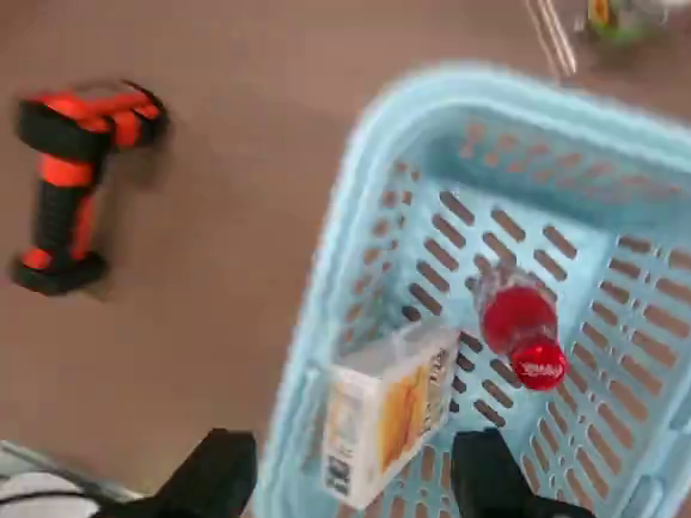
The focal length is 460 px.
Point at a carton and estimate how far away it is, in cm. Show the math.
Position in the image: (385, 421)
Edge pixels: (373, 501), (398, 330)
Apparent span = √((398 − 373)² + (501 − 330)²) = 173 px
Real span ≈ 12.5 cm
Distance = focal length × real span ÷ apparent span = 460 × 12.5 ÷ 173 = 33.2 cm
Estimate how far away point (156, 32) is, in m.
0.41
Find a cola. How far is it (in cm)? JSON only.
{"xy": [524, 335], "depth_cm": 25.4}
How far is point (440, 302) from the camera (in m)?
0.43
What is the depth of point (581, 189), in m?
0.33
